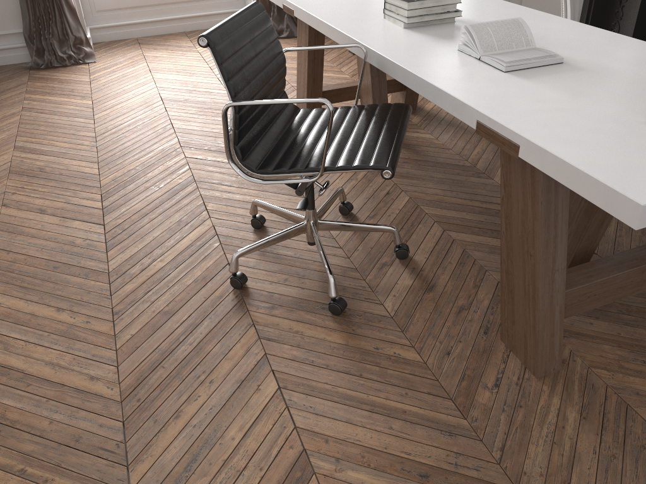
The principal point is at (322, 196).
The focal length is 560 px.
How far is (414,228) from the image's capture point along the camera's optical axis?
2.35m

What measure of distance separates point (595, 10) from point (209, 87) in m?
2.55

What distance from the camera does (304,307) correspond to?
76.8 inches

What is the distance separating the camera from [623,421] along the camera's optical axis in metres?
1.52

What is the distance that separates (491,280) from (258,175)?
94 cm

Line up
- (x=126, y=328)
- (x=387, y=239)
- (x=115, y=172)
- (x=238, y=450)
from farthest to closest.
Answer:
(x=115, y=172)
(x=387, y=239)
(x=126, y=328)
(x=238, y=450)

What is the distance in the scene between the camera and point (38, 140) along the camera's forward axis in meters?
3.27

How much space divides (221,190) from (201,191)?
10cm

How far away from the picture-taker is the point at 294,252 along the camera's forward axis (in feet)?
7.32

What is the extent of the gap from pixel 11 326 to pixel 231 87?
1142 mm

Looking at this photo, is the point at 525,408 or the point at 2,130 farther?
the point at 2,130

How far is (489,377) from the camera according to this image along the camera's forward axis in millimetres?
1661

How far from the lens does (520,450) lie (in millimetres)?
1452

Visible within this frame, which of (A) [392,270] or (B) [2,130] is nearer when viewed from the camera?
(A) [392,270]

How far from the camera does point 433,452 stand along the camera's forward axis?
1.46 meters

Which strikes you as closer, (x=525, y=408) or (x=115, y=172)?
(x=525, y=408)

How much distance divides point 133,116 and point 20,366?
2.07 m

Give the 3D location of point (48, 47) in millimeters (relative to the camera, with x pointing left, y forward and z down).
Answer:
(2202, 4479, -1200)

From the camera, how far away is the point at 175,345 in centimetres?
181

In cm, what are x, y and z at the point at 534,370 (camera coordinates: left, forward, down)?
(-63, 165, 52)

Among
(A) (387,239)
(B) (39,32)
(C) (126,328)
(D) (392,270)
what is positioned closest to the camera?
(C) (126,328)

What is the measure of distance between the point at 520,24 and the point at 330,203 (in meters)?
0.97

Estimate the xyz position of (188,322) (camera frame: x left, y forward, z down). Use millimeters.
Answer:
(461, 1907, 430)
